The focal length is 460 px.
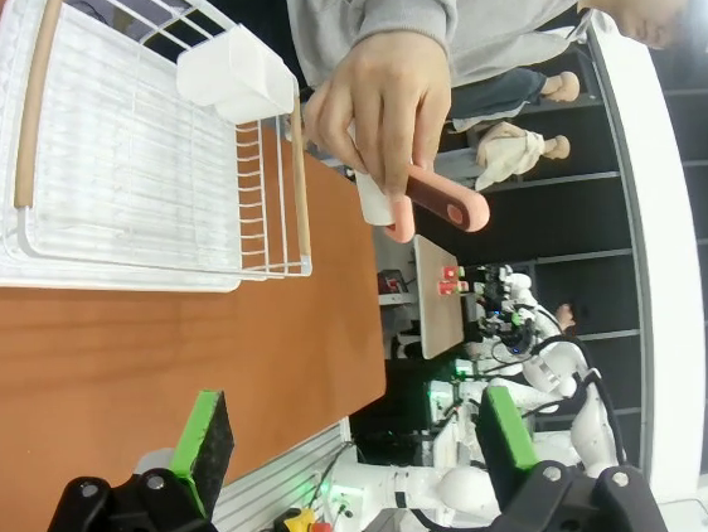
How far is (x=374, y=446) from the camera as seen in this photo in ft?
7.44

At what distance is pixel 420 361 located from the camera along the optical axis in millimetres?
2182

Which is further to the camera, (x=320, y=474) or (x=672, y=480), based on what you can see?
(x=672, y=480)

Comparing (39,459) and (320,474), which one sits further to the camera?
(320,474)

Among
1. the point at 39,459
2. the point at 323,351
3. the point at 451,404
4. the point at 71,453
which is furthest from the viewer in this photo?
the point at 451,404

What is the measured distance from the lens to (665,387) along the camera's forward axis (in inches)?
144.83

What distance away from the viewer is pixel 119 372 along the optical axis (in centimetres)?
44.7

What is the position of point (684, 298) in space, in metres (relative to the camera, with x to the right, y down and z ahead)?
(3.293, 0.305, 3.709)

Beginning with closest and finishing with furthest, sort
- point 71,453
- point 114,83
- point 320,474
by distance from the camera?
1. point 71,453
2. point 114,83
3. point 320,474

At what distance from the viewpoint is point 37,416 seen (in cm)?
33.8

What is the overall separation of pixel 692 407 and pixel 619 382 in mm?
875

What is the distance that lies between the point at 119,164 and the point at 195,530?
496 mm

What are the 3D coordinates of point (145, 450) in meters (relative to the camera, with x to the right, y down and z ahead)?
(-0.241, 0.213, 0.461)

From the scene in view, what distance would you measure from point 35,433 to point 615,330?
4.90 meters

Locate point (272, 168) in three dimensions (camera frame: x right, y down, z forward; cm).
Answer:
(-14.9, -18.0, 81.9)

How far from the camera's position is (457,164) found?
3.62 m

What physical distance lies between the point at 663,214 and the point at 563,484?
4908 mm

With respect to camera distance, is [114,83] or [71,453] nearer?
[71,453]

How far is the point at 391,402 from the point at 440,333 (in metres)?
0.45

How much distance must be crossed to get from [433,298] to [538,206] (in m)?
2.83

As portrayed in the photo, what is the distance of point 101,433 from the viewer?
0.41 meters

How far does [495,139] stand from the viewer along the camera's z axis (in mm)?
3104

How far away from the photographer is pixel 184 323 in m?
0.56
